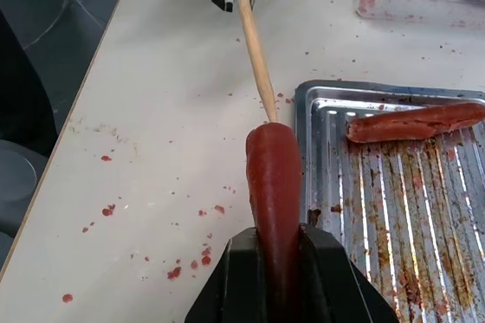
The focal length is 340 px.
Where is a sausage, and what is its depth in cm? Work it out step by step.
Position in the image: (416, 125)
Opposite edges: (416, 110), (420, 140)
Apparent size = √((420 − 416)² + (140 − 110)²) = 30 px
Physical size ≈ 1.8 cm
Distance = focal length × physical size / apparent size = 340 × 1.8 / 30 = 20.4 cm
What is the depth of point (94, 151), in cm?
20.3
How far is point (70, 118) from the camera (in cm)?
21.4
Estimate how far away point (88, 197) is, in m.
0.186
